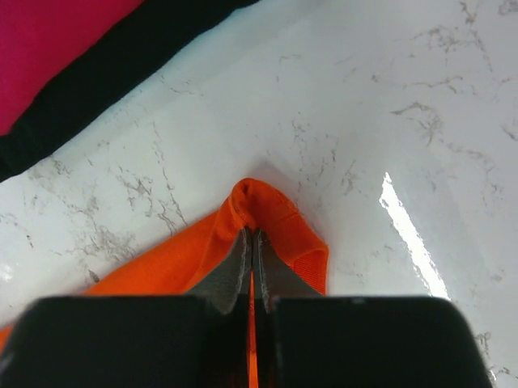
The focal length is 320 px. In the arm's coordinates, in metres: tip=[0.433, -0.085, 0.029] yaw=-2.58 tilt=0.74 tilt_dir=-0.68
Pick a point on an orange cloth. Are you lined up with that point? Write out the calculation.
Orange cloth: pixel (179, 263)
Going straight down, the gripper lands at: (262, 229)
Offset right in the picture ~ -0.044 m
Offset up in the picture ~ -0.019 m
Picture right, in the arm's axes = (cos(yaw), sin(yaw)) = (cos(-2.58), sin(-2.58)) = (-0.846, -0.533)
Picture up, in the arm's axes = (-sin(yaw), cos(yaw)) = (0.533, -0.846)
Move = offset right * picture right + offset up * picture up = -0.044 * (-0.846, -0.533) + (-0.019) * (0.533, -0.846) = (0.027, 0.040) m
Target = tip + move = (0.433, -0.085) + (0.027, 0.040) = (0.460, -0.045) m
Length of the move = sqrt(0.027**2 + 0.040**2) = 0.048 m
Lined up (within 0.02 m)? 0.048 >= 0.02, so no
